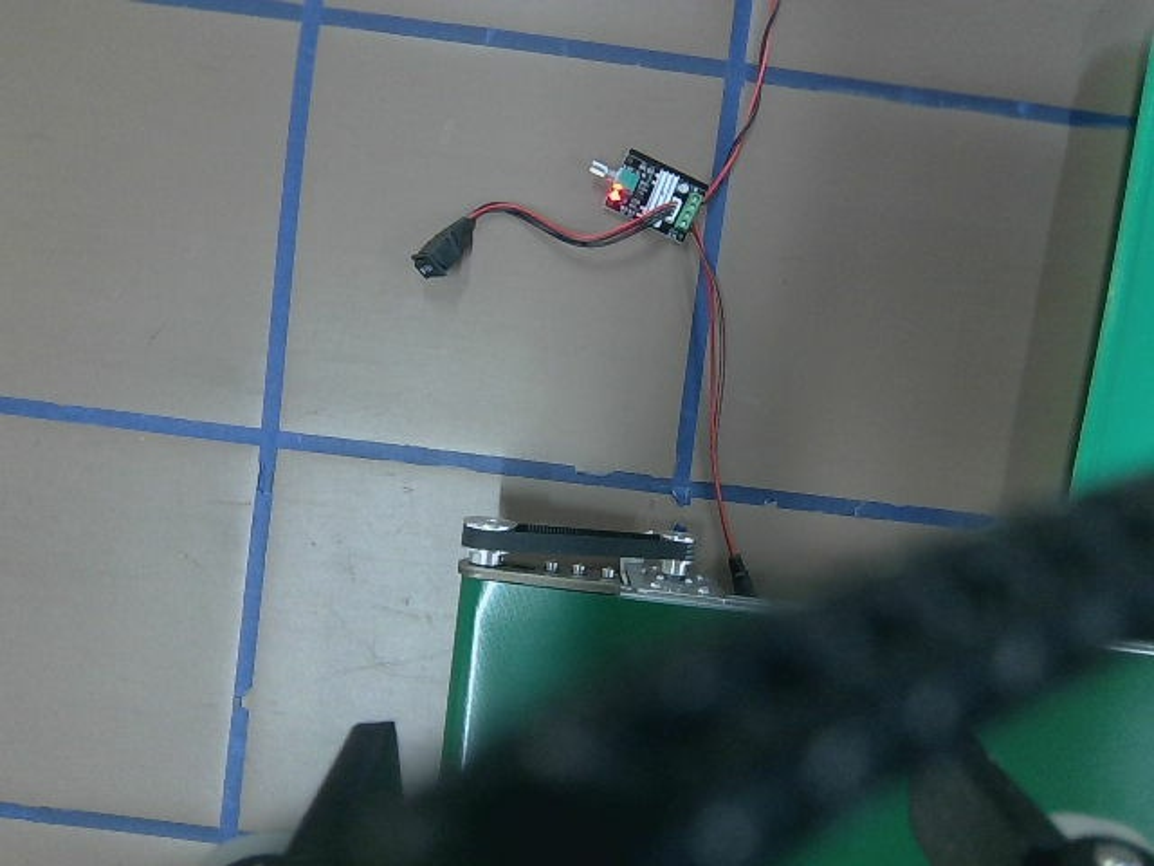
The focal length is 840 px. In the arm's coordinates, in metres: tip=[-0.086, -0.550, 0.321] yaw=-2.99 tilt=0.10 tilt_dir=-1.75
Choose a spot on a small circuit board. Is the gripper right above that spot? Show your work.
Small circuit board: pixel (642, 184)
Where the gripper would land: (646, 736)
Gap right in the picture ≈ 0.032 m
Gap up in the picture ≈ 0.191 m
Picture right, in the arm's axes = (cos(yaw), sin(yaw)) = (cos(-2.99), sin(-2.99)) = (-0.989, -0.151)
Picture up, in the arm's axes = (-sin(yaw), cos(yaw)) = (0.151, -0.989)
Move = gap right · picture right + gap up · picture up = 0.032 · (-0.989, -0.151) + 0.191 · (0.151, -0.989) = (-0.003, -0.194) m
Target = tip + move = (-0.086, -0.550) + (-0.003, -0.194) = (-0.089, -0.744) m
Length of the move = √((-0.003)² + (-0.194)²) = 0.194 m
Lined up (within 0.02 m)? 0.194 ≥ 0.02, so no
